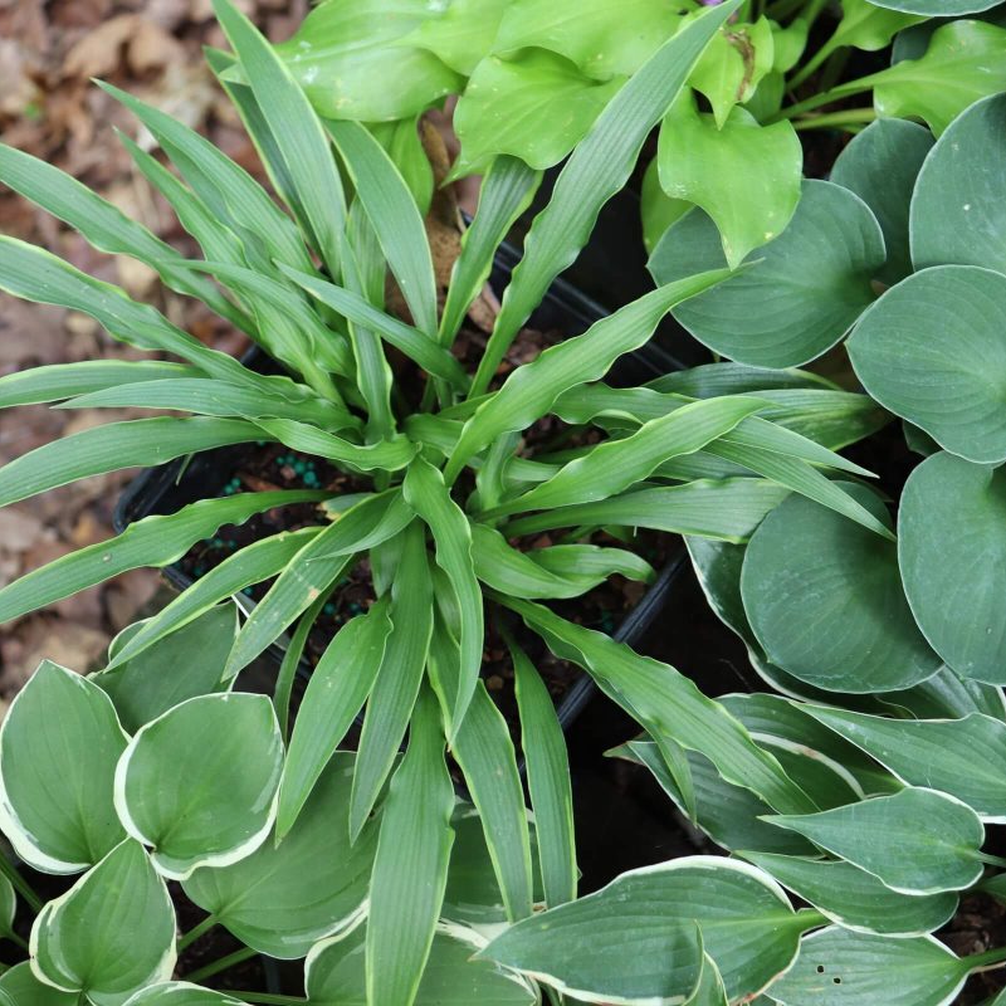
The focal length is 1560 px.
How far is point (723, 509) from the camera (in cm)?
42.2
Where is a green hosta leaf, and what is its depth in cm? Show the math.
Location: (781, 281)
Edge pixels: (675, 311), (883, 248)
Span in pixels = √((883 - 675)² + (311 - 248)²) = 217 px
Actual span ≈ 6.1 cm
Distance from the camera = focal length · actual span / span in pixels = 1560 · 6.1 / 217 = 43.9 cm
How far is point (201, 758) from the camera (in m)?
0.406
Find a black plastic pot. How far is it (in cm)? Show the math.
Location: (548, 317)
Edge pixels: (118, 503), (679, 367)
Span in pixels = √((679 - 118)² + (503 - 367)²) = 577 px
Actual span ≈ 18.5 cm
Distance from the camera = focal length · actual span / span in pixels = 1560 · 18.5 / 577 = 50.0 cm
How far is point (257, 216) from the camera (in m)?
0.438
